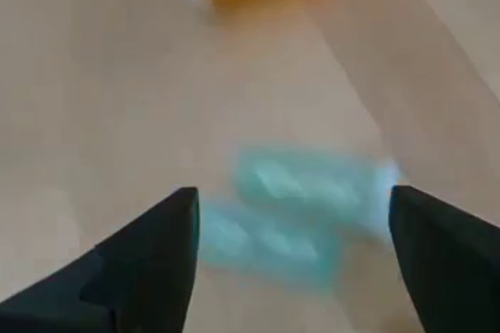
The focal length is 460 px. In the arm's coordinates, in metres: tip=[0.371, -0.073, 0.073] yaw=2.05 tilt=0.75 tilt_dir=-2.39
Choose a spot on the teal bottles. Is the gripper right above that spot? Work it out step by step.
Teal bottles: at (297, 207)
Where the gripper would land: (335, 241)
Offset right in the image ≈ -0.015 m
Offset up in the image ≈ 0.013 m
Image right, in the arm's axes = (cos(yaw), sin(yaw)) = (cos(2.05), sin(2.05)) = (-0.461, 0.887)
Image up, in the arm's axes = (-sin(yaw), cos(yaw)) = (-0.887, -0.461)
Move = offset right × image right + offset up × image up = -0.015 × (-0.461, 0.887) + 0.013 × (-0.887, -0.461) = (-0.005, -0.019) m
Target = tip + move = (0.371, -0.073) + (-0.005, -0.019) = (0.366, -0.092) m
Length of the move = √((-0.005)² + (-0.019)²) = 0.01965 m
Lined up (within 0.02 m)? 0.01965 < 0.02, so yes
